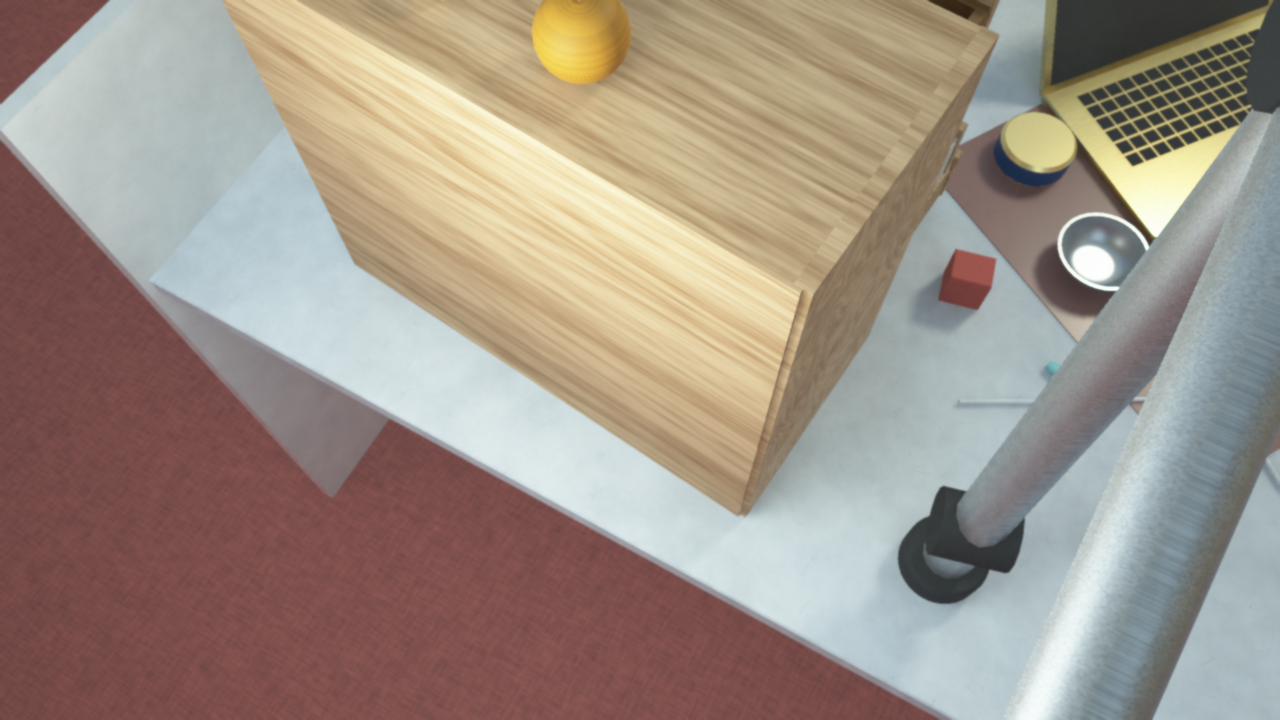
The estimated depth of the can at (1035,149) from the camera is one thousand one hundred thirty millimetres.
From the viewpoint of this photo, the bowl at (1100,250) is one thousand one hundred nine millimetres away.
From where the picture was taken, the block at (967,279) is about one thousand forty-two millimetres away.
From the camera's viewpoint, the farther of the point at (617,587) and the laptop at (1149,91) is the point at (617,587).
